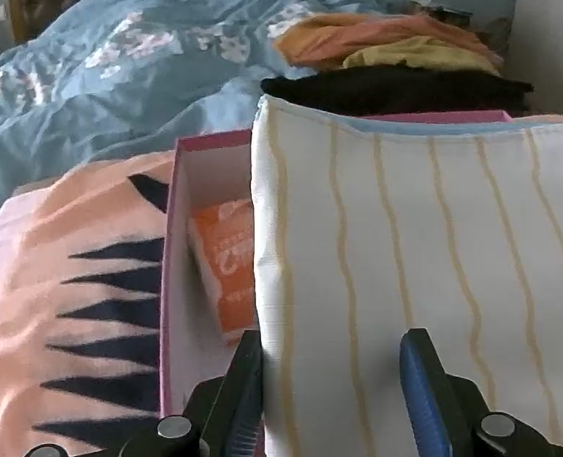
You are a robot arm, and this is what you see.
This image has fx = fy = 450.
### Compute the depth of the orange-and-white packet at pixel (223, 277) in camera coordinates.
Approx. 29.6 centimeters

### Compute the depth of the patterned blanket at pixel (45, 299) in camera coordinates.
Approx. 37.5 centimeters

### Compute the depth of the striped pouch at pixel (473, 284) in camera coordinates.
Approx. 13.3 centimeters

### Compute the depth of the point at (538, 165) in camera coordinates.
Approx. 14.8 centimeters

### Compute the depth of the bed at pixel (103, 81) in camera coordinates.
Approx. 95.6 centimeters

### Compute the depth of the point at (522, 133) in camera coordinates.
Approx. 15.2 centimeters

